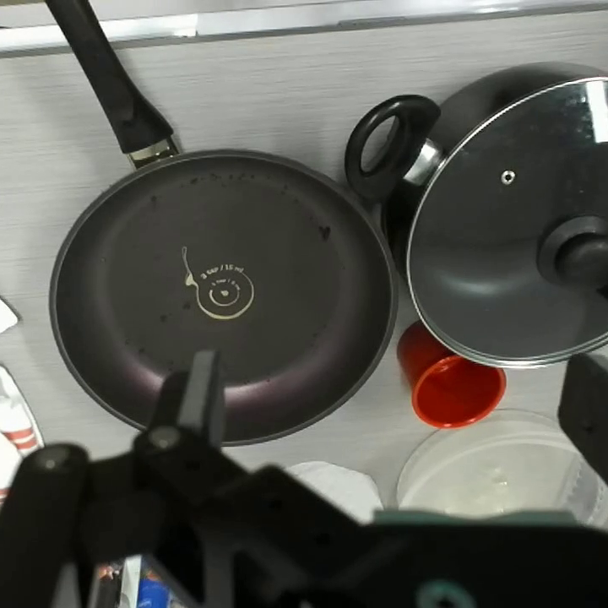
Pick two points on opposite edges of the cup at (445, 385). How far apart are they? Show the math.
True size ~ 10.7 cm
Opposite edges: (398, 357), (490, 412)
Size in pixels = sqrt((490 - 398)**2 + (412 - 357)**2) = 107 px
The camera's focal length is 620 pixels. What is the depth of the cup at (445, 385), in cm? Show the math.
Distance from the camera = focal length * true size / size in pixels = 620 * 10.7 / 107 = 62.0 cm
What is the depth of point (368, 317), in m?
0.621
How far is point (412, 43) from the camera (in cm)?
51.0
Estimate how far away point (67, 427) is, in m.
0.694
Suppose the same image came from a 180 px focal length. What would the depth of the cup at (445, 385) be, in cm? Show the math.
Distance from the camera = focal length * true size / size in pixels = 180 * 10.7 / 107 = 18.0 cm
